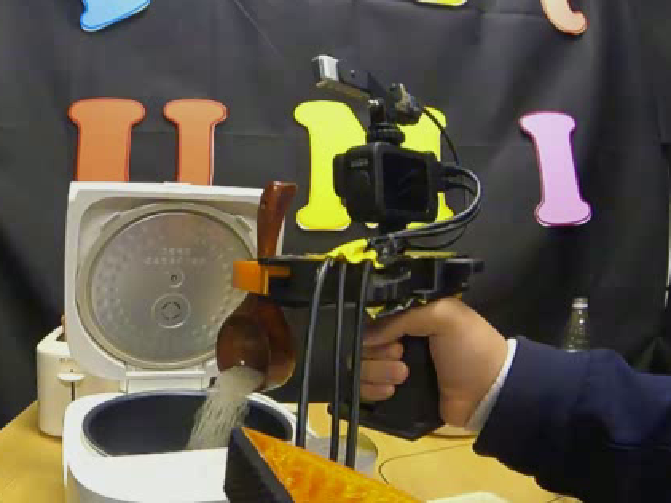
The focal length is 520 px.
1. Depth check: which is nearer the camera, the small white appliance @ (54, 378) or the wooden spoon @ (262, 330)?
wooden spoon
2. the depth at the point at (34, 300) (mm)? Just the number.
838
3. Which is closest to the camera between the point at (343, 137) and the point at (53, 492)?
point at (53, 492)
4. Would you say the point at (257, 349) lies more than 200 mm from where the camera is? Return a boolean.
True
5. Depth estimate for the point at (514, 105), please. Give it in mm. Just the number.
1124
